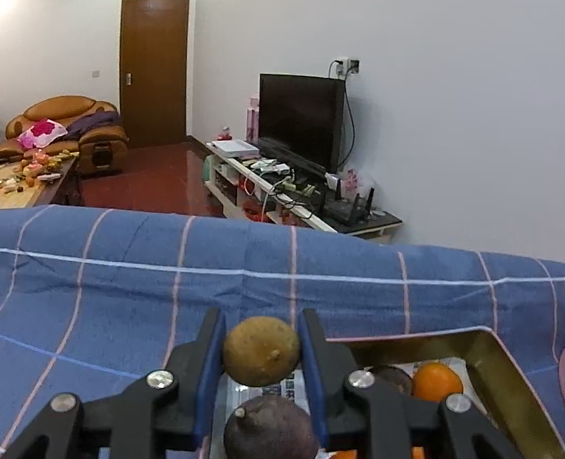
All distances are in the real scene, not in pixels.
dist pixel (481, 332) to pixel (170, 37)?
Answer:
4.52 m
distance from camera to pixel (146, 116)?
Answer:
3.85 m
Pixel (249, 17) and pixel (431, 186): which of them is farther from the lens?
Answer:
pixel (249, 17)
What's the distance from my viewpoint to pixel (170, 37)?
Answer:
3.54 m
Judging from the image, how far is pixel (317, 149) from pixel (249, 17)?
Answer:
1.59 m
Pixel (317, 149) farther than pixel (481, 332) by?
Answer:
1.37 m
